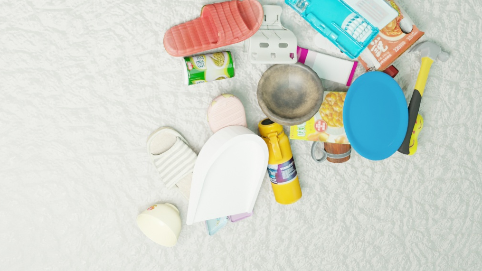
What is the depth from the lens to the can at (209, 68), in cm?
103.9
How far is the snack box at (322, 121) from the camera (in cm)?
112.0
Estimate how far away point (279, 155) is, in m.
1.111
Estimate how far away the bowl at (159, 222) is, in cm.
111.4
